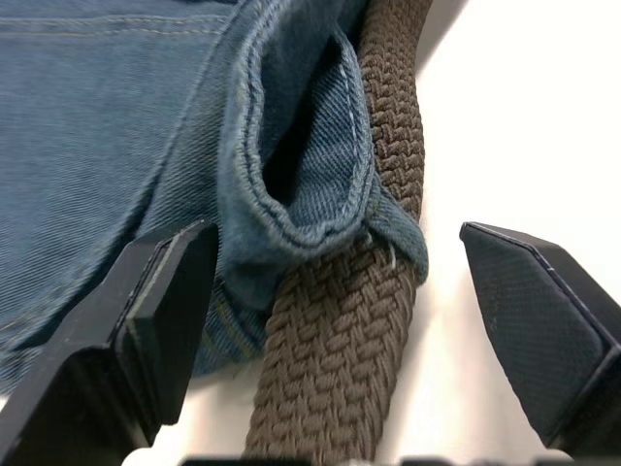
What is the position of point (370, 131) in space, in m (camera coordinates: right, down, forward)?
(0.015, -0.026, 0.096)

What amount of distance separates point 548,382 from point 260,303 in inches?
2.47

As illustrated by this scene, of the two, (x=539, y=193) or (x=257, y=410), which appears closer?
(x=257, y=410)

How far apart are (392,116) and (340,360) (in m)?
0.06

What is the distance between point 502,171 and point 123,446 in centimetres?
13.0

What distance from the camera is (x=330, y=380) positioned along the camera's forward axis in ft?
0.27

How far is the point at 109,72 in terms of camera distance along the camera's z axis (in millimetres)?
156

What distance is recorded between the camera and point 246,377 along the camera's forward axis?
0.11 metres

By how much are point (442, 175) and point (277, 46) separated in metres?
0.08

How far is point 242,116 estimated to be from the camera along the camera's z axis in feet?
0.26

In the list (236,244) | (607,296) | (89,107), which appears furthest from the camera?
(89,107)

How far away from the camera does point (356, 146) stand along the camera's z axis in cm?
9.2

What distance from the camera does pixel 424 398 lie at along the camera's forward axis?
107 millimetres

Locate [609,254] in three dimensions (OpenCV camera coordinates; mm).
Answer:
(90, 7, 113)

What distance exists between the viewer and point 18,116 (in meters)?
0.15

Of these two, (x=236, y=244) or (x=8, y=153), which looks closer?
(x=236, y=244)

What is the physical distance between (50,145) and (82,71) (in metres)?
0.04

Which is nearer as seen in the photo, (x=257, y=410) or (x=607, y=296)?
(x=607, y=296)

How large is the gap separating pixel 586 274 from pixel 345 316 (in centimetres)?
4.7

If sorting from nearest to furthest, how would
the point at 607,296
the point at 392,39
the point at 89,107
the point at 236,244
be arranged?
the point at 607,296
the point at 236,244
the point at 392,39
the point at 89,107

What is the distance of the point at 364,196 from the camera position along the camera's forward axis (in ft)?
0.29

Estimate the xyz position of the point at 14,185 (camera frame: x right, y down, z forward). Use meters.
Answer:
(-0.107, -0.017, 0.136)

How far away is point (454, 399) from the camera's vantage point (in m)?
0.10
